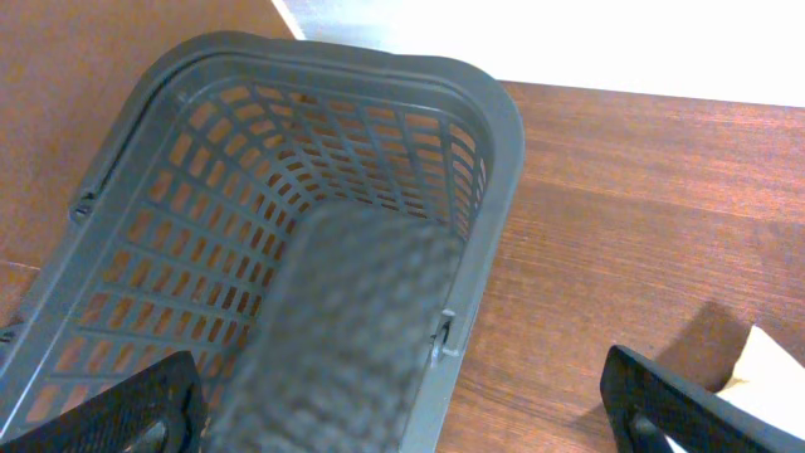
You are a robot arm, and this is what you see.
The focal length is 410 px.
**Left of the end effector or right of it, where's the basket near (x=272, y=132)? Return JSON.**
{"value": "left"}

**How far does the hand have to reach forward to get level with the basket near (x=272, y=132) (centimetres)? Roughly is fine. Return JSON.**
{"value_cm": 34}

